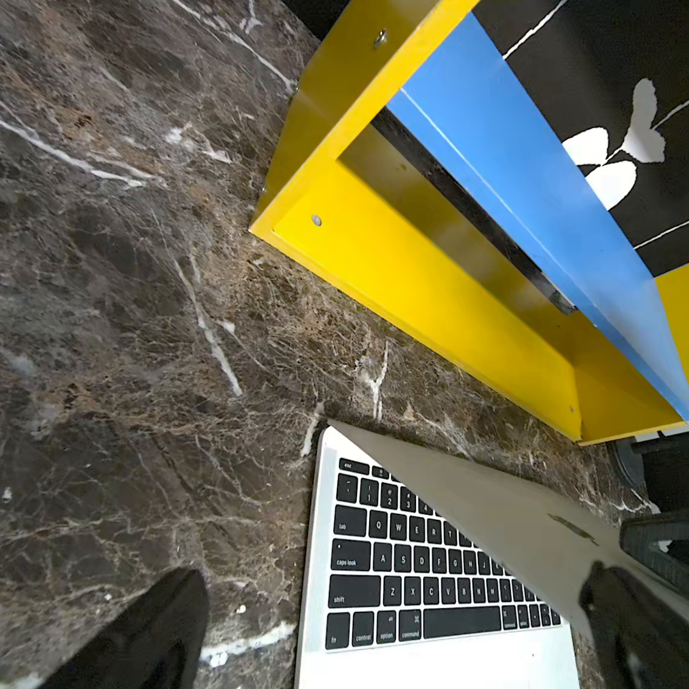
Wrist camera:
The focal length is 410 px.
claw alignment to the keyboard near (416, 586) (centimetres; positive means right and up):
(1, -18)
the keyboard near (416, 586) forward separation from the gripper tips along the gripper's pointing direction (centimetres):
12
